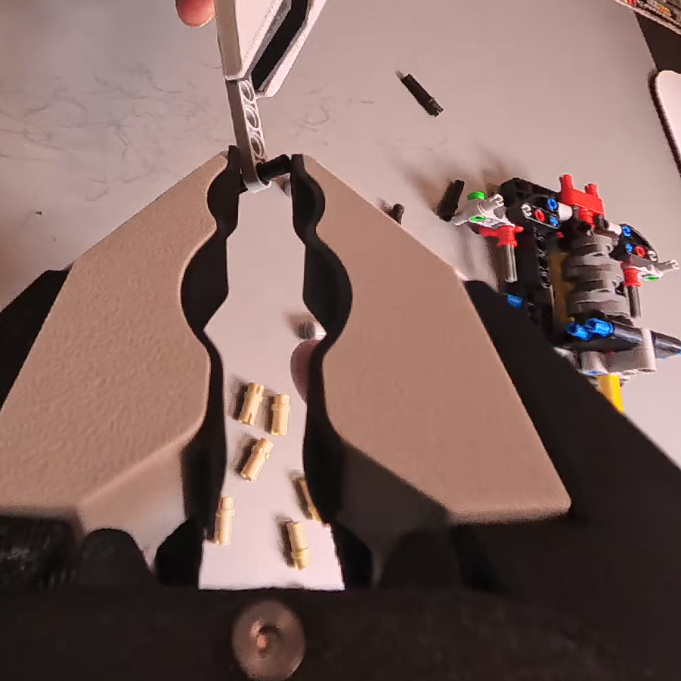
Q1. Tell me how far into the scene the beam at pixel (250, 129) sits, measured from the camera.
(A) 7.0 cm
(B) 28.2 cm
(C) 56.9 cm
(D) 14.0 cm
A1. D

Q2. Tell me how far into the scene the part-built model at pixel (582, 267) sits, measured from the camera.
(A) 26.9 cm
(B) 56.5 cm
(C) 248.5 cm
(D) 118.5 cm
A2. A

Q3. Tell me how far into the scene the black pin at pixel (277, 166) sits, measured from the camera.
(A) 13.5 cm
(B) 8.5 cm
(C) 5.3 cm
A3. A

